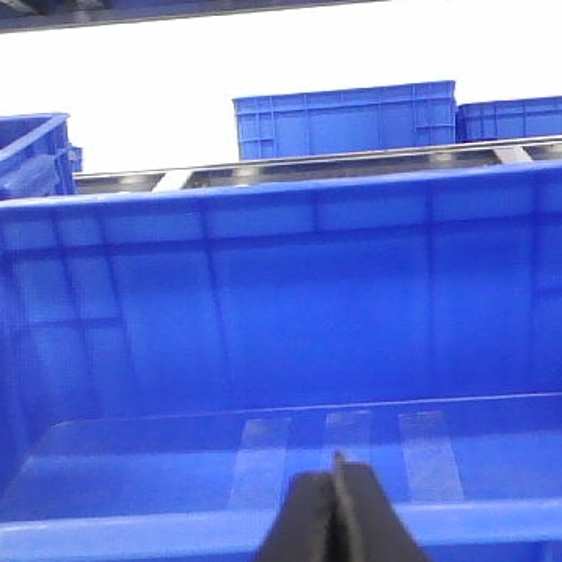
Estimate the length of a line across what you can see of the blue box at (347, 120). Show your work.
Real size ~ 41.6 cm
Edges: (238, 129), (454, 112)
Size in pixels = sqrt((454 - 238)**2 + (129 - 112)**2) = 217 px
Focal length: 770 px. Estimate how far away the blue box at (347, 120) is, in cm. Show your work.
Depth = focal length * real size / size in pixels = 770 * 41.6 / 217 = 147.6 cm
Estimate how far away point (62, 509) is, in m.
0.46
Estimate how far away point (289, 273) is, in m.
0.49
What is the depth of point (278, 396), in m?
0.53
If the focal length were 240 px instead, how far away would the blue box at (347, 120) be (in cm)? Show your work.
Depth = focal length * real size / size in pixels = 240 * 41.6 / 217 = 46.0 cm
